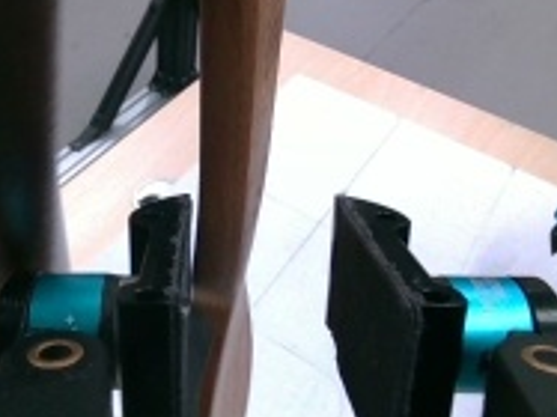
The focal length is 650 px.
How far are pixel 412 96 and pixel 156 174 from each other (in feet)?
1.074

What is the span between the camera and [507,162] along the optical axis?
714 millimetres

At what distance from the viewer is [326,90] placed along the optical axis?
2.414ft

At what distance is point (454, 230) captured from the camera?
61.0 centimetres

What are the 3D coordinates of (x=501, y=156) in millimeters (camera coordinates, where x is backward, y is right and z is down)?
(-719, 234, -55)

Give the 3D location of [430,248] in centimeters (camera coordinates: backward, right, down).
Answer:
(-59.1, 13.2, 3.6)

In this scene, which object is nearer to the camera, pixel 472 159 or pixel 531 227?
pixel 531 227

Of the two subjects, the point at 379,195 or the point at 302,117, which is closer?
the point at 379,195

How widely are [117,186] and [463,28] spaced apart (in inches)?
73.50

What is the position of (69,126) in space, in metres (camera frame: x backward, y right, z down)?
(-1.594, -0.530, -0.208)

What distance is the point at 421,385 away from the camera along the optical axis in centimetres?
8.1

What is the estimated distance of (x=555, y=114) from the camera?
6.333 ft

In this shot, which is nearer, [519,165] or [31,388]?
[31,388]

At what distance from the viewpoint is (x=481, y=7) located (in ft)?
7.650

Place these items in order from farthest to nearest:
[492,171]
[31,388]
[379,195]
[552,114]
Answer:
[552,114], [492,171], [379,195], [31,388]

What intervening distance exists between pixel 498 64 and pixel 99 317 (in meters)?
2.166

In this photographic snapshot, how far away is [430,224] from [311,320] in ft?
0.542

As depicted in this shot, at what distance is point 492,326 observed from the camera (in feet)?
0.267

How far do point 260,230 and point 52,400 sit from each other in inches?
20.06

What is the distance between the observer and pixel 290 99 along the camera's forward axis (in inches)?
28.08

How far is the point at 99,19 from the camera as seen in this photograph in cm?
195.8

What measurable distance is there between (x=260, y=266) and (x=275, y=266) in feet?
0.042

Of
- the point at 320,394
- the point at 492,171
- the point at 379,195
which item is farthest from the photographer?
the point at 492,171
